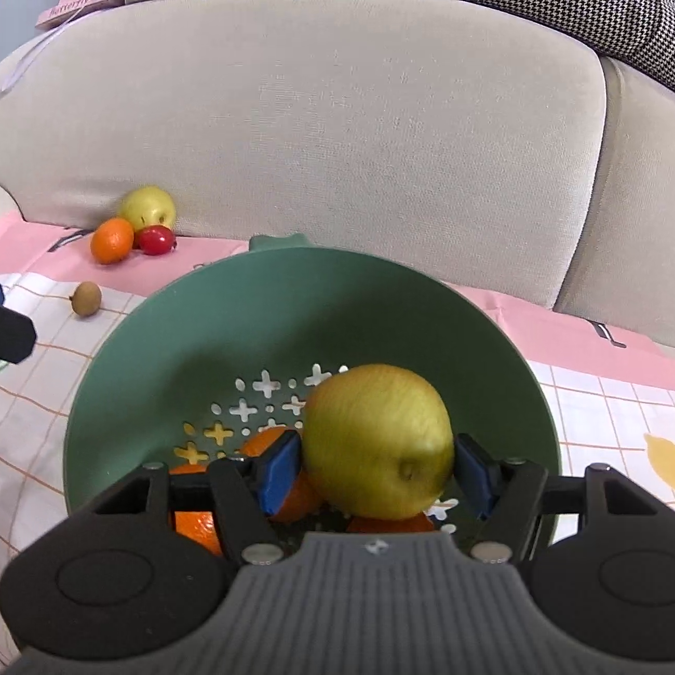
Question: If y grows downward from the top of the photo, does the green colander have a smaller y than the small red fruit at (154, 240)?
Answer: No.

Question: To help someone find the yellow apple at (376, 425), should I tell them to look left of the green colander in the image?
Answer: No.

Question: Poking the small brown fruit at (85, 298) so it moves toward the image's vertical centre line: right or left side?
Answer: Left.

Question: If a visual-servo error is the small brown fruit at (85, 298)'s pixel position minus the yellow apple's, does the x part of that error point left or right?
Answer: Left.

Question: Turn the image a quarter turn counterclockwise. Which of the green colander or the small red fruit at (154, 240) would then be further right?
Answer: The green colander.

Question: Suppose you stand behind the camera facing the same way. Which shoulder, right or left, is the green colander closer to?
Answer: Left.

